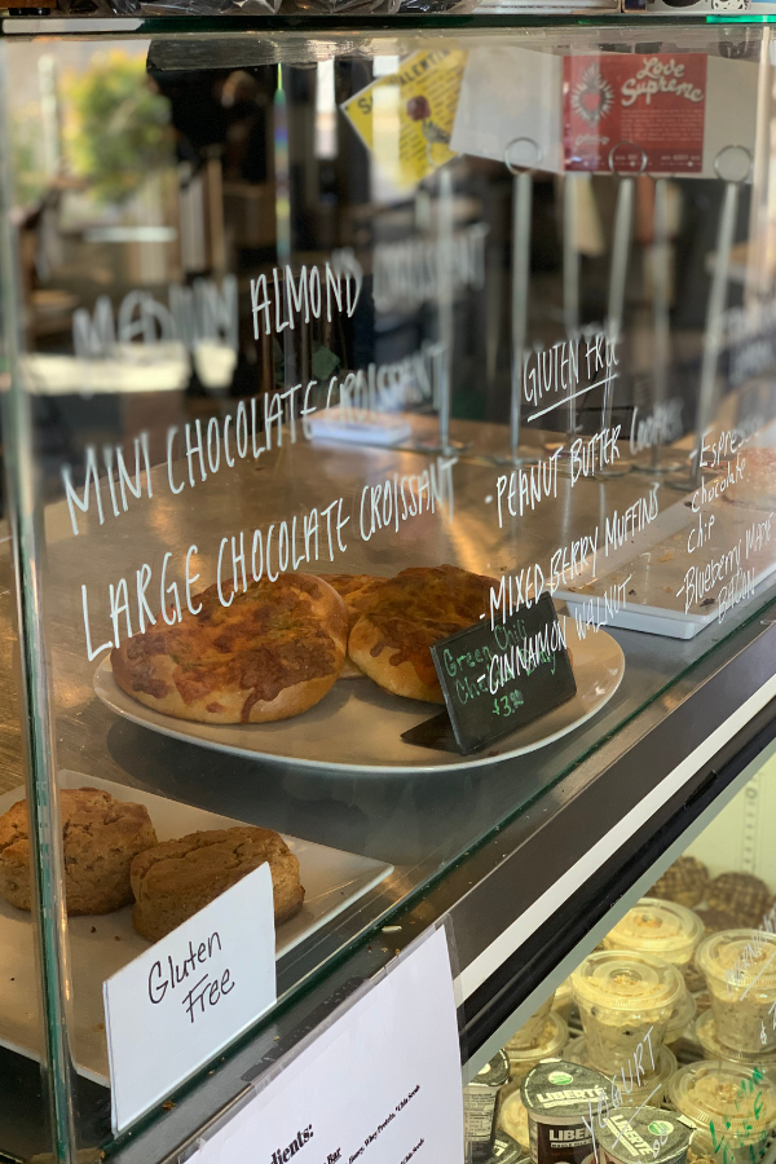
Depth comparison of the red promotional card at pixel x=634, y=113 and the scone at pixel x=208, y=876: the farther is the red promotional card.
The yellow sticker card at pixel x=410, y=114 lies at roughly 129.3 centimeters from the camera.
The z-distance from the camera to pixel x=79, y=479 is 83.7 centimeters.
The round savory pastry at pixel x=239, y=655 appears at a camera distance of 101.5 centimeters.
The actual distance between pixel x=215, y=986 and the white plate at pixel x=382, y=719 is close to 23.1 centimeters.
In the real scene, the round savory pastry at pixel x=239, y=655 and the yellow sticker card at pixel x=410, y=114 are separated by 45.2 centimeters, point to point.
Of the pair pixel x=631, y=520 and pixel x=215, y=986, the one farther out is pixel x=631, y=520.
